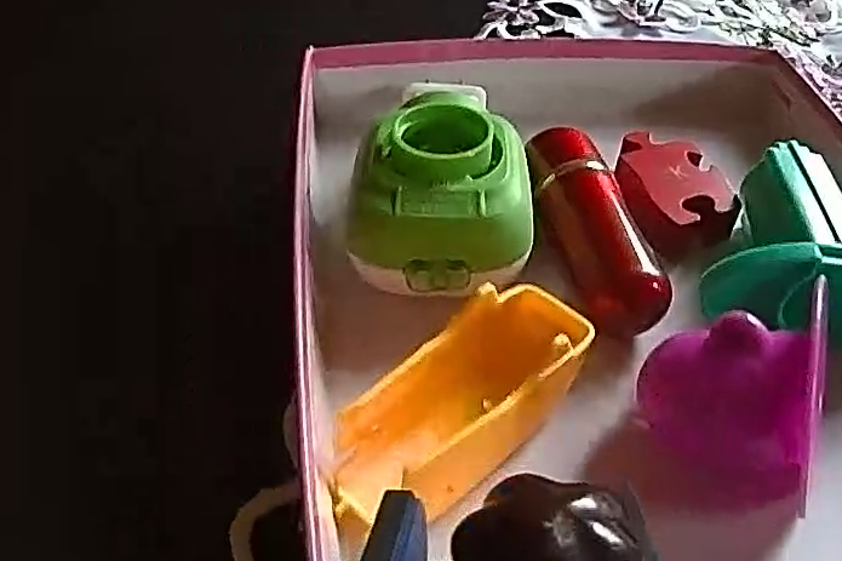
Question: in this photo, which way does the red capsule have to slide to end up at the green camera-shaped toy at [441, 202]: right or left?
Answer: Left.

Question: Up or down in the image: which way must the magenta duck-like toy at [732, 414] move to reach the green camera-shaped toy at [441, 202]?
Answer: Up.

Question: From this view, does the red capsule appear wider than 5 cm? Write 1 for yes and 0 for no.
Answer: 0

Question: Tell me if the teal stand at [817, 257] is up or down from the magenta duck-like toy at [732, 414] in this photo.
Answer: Up.

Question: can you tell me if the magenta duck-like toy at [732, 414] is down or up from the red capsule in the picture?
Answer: Down.

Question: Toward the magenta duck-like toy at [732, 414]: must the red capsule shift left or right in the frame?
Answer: Right.

